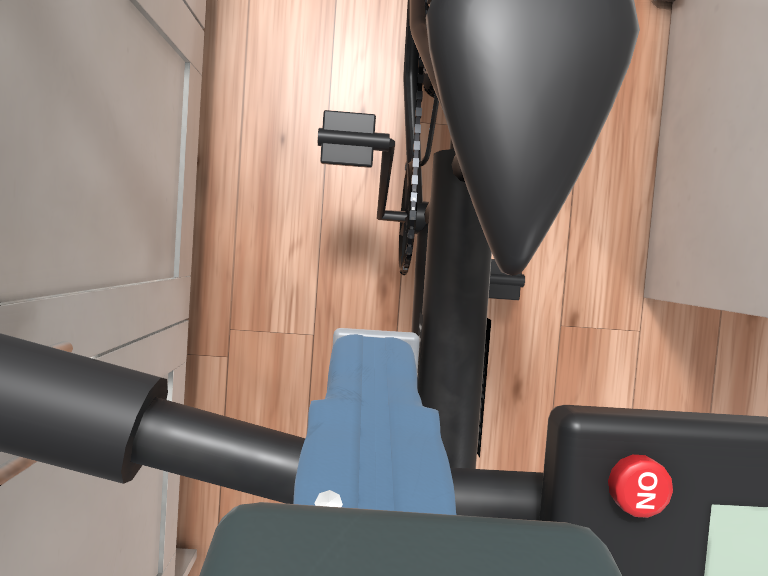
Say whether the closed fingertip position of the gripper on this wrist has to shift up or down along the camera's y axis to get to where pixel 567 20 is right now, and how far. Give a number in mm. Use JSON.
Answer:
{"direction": "up", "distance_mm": 208}

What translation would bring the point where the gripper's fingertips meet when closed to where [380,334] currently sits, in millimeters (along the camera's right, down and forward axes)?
(2, -7, 13)

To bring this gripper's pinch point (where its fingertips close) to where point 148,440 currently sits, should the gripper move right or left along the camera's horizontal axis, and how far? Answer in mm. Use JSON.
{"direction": "left", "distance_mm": 67}

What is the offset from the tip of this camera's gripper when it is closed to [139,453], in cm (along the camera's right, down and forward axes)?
(-7.0, 2.9, 1.4)

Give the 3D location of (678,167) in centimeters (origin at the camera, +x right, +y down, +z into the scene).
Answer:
(53.2, -21.8, 109.0)

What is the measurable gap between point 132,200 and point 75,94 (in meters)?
0.180

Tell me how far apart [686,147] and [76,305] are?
1000mm

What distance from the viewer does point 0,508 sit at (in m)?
0.493

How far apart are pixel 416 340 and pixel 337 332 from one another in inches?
0.93

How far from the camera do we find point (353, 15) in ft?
3.701

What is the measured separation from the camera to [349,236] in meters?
1.153

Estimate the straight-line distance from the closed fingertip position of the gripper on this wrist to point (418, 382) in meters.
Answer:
0.537

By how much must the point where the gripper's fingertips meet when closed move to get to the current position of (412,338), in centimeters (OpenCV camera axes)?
(1.2, -0.6, 1.3)

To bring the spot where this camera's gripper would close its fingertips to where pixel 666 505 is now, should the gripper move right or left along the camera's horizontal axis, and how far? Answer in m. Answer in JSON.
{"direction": "right", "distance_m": 0.080}

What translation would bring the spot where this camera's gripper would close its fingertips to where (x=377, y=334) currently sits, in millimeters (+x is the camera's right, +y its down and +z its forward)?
(2, -7, 13)

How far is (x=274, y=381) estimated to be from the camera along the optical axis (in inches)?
45.79

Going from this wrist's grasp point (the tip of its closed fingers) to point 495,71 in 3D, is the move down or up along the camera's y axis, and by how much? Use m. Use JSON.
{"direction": "up", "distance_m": 0.173}

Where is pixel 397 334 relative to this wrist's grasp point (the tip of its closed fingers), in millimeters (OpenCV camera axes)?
(8, -7, 13)

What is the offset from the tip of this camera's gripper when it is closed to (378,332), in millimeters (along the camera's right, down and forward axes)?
(2, -8, 13)

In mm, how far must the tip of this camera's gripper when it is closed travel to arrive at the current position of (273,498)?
56
